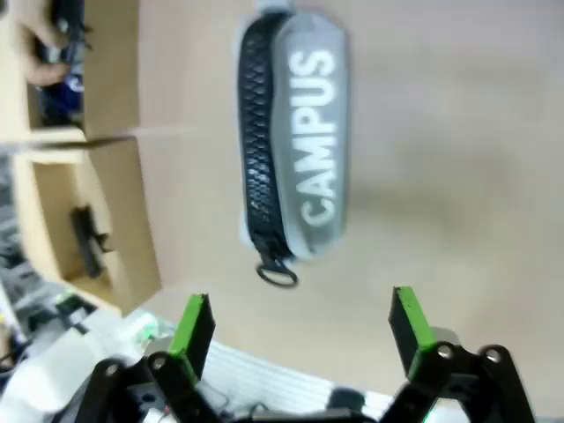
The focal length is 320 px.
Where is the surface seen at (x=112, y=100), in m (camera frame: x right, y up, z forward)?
(-0.202, 0.139, 0.327)

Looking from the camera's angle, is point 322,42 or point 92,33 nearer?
point 322,42

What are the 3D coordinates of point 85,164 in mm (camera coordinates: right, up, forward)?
(-233, 64, 327)

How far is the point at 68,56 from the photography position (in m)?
0.285

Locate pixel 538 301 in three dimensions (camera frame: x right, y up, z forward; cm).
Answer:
(26.7, -8.7, 25.0)

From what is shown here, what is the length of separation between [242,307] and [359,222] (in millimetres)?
201

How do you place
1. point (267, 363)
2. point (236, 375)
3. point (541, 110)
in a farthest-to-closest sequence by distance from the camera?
point (236, 375) → point (267, 363) → point (541, 110)

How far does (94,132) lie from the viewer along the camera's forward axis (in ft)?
1.031

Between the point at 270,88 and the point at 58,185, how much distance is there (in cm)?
43.6

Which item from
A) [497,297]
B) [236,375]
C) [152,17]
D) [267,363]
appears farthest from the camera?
[236,375]

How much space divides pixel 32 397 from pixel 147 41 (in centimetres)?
68.0

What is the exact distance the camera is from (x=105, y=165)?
0.345 m

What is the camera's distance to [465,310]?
0.289 m

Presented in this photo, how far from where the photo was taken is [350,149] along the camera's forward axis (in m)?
0.285

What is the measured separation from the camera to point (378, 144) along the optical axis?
0.895ft

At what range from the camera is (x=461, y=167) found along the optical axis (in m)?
0.248

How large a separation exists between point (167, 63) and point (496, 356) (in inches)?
15.51

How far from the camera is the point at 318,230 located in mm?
286

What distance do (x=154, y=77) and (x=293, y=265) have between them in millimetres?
279

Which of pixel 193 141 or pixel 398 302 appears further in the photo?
pixel 193 141

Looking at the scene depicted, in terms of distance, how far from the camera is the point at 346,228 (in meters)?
0.314

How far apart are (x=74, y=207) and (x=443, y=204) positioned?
21.83 inches

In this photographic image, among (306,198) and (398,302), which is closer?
(398,302)
